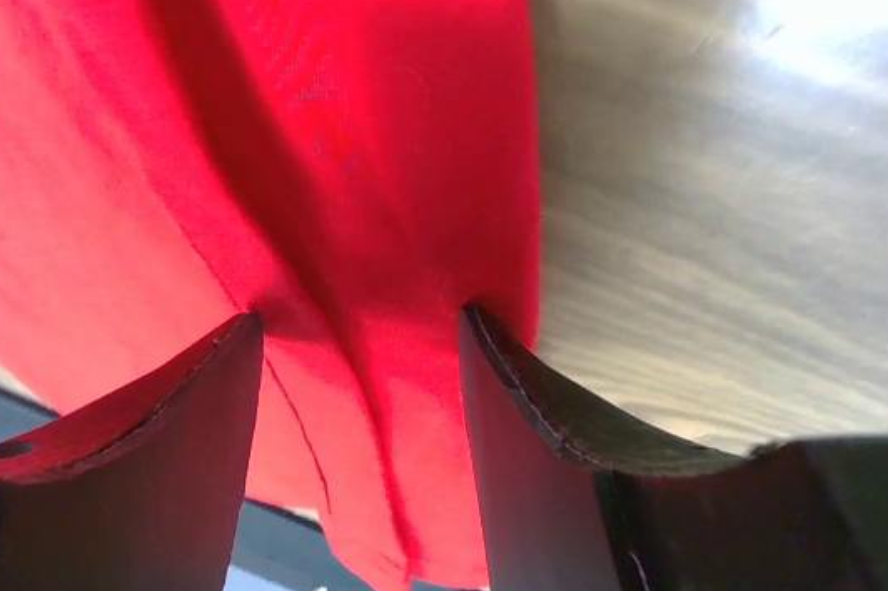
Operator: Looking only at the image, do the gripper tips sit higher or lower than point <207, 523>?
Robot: higher
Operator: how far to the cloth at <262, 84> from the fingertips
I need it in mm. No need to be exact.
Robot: 60 mm
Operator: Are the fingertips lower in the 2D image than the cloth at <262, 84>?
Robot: yes
